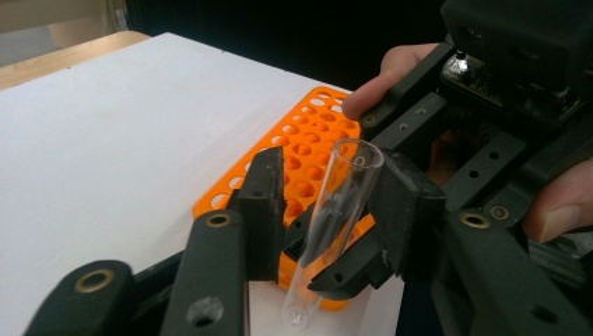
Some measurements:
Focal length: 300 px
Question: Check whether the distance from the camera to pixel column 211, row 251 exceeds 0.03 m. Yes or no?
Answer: Yes

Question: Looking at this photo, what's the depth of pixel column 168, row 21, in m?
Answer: 1.310 m

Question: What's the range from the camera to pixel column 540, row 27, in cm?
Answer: 9.7 cm

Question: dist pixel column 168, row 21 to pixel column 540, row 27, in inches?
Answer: 58.6 in

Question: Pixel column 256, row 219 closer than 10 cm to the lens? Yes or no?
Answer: Yes

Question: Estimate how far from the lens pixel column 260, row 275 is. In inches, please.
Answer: 3.2 in

